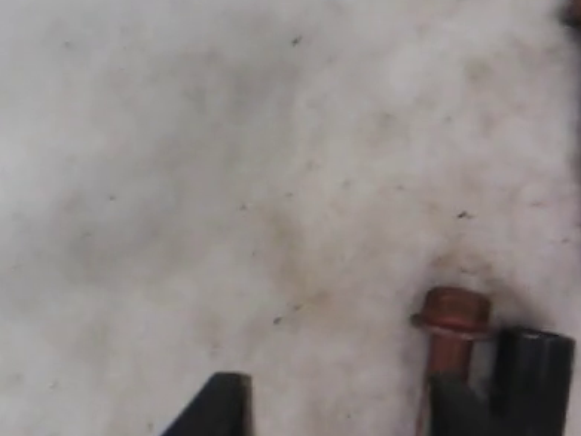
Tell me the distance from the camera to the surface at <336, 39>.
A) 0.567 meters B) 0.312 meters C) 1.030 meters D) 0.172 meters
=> D
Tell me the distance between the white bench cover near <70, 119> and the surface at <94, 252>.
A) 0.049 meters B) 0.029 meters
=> B
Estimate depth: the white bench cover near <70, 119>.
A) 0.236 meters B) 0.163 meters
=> B
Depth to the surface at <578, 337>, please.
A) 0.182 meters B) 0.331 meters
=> A
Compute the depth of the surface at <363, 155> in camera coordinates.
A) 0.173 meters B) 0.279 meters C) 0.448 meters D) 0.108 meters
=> A
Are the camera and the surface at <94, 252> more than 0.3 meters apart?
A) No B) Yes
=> A
